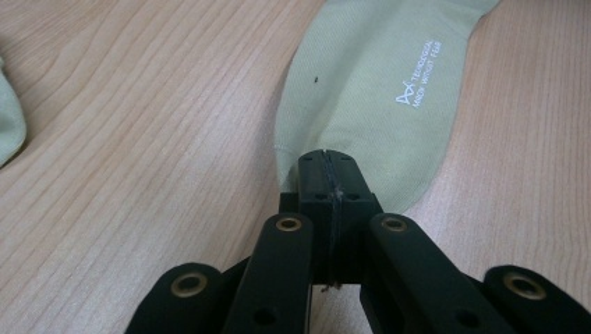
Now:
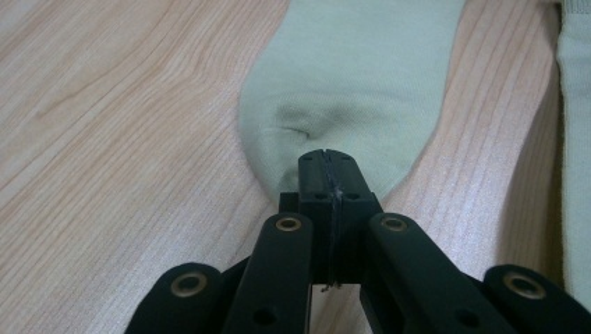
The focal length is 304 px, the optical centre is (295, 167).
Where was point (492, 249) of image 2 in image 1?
[238, 126]
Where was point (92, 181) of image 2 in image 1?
out of view
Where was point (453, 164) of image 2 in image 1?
[222, 66]
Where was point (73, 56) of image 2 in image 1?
out of view
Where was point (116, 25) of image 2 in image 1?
out of view
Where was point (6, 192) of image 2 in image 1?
out of view
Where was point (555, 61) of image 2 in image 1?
out of view
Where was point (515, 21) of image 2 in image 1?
out of view
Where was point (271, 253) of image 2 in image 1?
on the gripper
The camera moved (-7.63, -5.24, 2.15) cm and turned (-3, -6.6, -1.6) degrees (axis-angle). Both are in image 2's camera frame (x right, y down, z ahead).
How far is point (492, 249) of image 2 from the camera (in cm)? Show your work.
In image 1: (238, 126)
Lens distortion: small
Without the rotation = (238, 126) rotated by (3, 6.6, 1.6) degrees = (275, 109)
Shift in x = 275 - 492 = -217 px
Pixels from centre = 275 - 295 = -20 px
Depth = (focal length * move right - pixels from centre * move ahead) / shift = (304 * (-7.63) - (-20) * 2.15) / (-217) = (-2319.52 - (-43)) / (-217) = -2276.52 / (-217) = 10.5 cm
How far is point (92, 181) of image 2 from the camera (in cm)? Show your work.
In image 1: out of view, so can't triangulate
Depth by eye: about 11.9 cm
